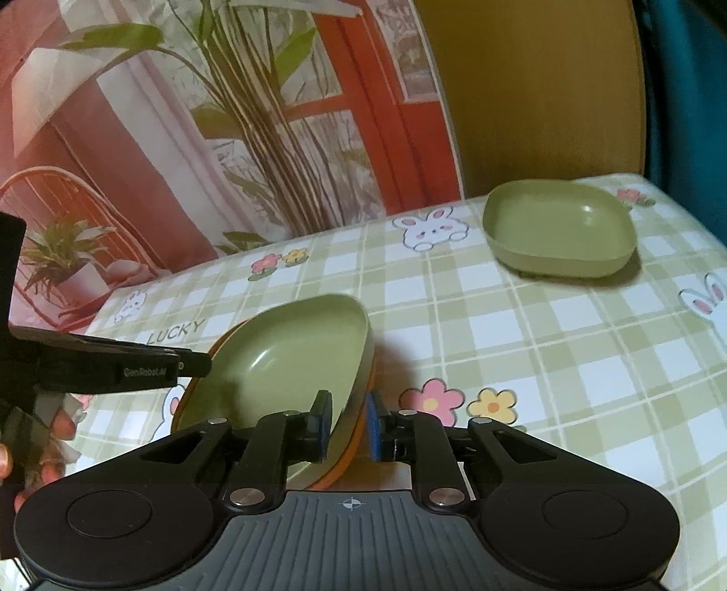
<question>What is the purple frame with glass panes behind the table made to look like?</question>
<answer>The frame is red, not purple.</answer>
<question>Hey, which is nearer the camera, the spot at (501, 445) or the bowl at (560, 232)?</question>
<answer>the spot at (501, 445)</answer>
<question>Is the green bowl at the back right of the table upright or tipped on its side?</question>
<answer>It is sitting upright on the table.</answer>
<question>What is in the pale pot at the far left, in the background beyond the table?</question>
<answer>It is a leafy green plant.</answer>
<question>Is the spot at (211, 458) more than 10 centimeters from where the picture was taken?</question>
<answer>no</answer>
